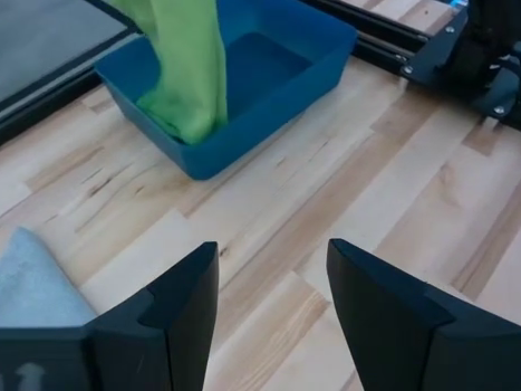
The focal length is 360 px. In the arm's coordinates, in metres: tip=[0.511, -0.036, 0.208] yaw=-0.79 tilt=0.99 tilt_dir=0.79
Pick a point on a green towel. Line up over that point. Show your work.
Green towel: pixel (173, 12)
Where the gripper would land: (255, 379)
Gap right in the image ≈ -0.068 m
Gap up in the image ≈ 0.265 m
Image right, in the arm's axes = (cos(yaw), sin(yaw)) = (cos(-0.79), sin(-0.79)) = (0.704, -0.710)
Image up, in the arm's axes = (-sin(yaw), cos(yaw)) = (0.710, 0.704)
Move = gap right · image right + gap up · image up = -0.068 · (0.704, -0.710) + 0.265 · (0.710, 0.704) = (0.140, 0.235) m
Target = tip + move = (0.511, -0.036) + (0.140, 0.235) = (0.651, 0.199) m
Length of the move = √(0.140² + 0.235²) = 0.274 m
Lined up to begin with (within 0.02 m)? 0.274 ≥ 0.02, so no
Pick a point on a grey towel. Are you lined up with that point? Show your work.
Grey towel: pixel (27, 296)
Where the gripper would land: (255, 379)
Gap right in the image ≈ -0.195 m
Gap up in the image ≈ 0.062 m
Image right, in the arm's axes = (cos(yaw), sin(yaw)) = (cos(-0.79), sin(-0.79)) = (0.704, -0.710)
Image up, in the arm's axes = (-sin(yaw), cos(yaw)) = (0.710, 0.704)
Move = gap right · image right + gap up · image up = -0.195 · (0.704, -0.710) + 0.062 · (0.710, 0.704) = (-0.093, 0.182) m
Target = tip + move = (0.511, -0.036) + (-0.093, 0.182) = (0.418, 0.146) m
Length of the move = √((-0.093)² + 0.182²) = 0.204 m
Lined up (within 0.02 m)? 0.204 ≥ 0.02, so no
